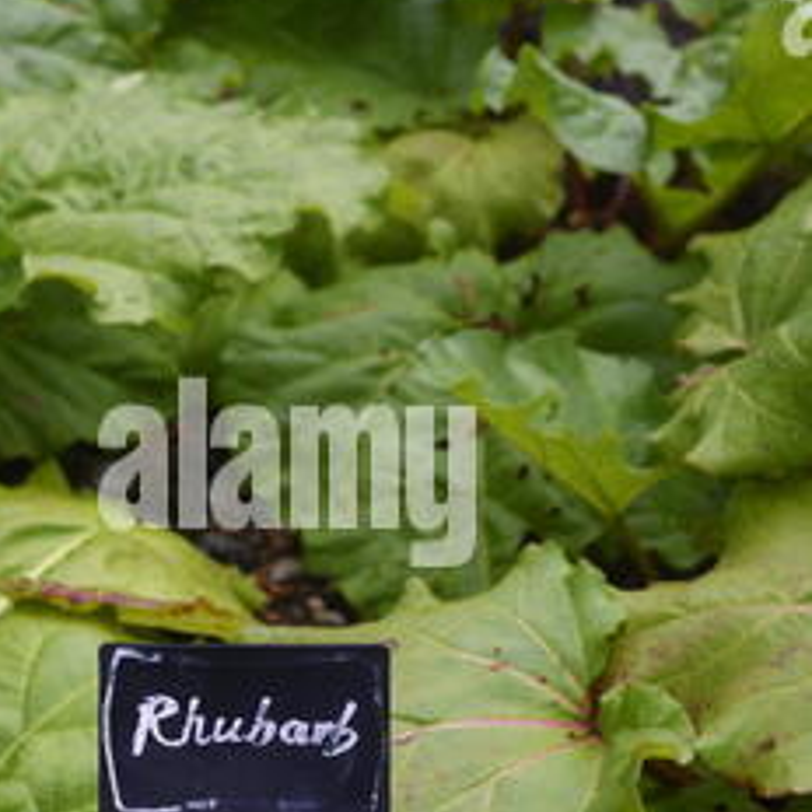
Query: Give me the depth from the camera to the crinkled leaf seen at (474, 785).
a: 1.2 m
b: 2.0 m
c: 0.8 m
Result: a
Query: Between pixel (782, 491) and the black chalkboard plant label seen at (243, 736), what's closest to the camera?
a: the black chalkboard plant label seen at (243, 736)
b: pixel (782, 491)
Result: a
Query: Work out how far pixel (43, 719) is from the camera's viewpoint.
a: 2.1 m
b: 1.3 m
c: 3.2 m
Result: b
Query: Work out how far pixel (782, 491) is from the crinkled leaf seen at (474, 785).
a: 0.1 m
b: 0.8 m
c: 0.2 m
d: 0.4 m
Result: c
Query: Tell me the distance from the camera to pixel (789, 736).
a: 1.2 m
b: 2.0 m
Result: a
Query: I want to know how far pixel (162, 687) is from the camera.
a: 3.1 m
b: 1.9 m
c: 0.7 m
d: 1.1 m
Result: d
